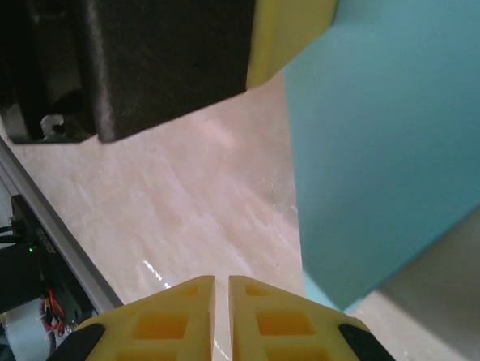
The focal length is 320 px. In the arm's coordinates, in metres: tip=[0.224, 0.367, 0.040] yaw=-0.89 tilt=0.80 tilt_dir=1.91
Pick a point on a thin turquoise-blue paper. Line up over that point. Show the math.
Thin turquoise-blue paper: pixel (384, 91)
Spot straight below the gripper: (287, 252)
Gap right in the picture ≈ 0.029 m
Gap up in the picture ≈ 0.056 m
Picture right, in the arm's axes = (cos(yaw), sin(yaw)) = (cos(-0.89), sin(-0.89)) = (0.629, -0.777)
Picture up, in the arm's axes = (-sin(yaw), cos(yaw)) = (0.777, 0.629)
Move = gap right · picture right + gap up · picture up = 0.029 · (0.629, -0.777) + 0.056 · (0.777, 0.629) = (0.062, 0.013) m
Target = tip + move = (0.224, 0.367) + (0.062, 0.013) = (0.286, 0.380) m
Distance to move = √(0.062² + 0.013²) = 0.063 m
Lined up before moving (within 0.02 m)? 0.063 ≥ 0.02, so no
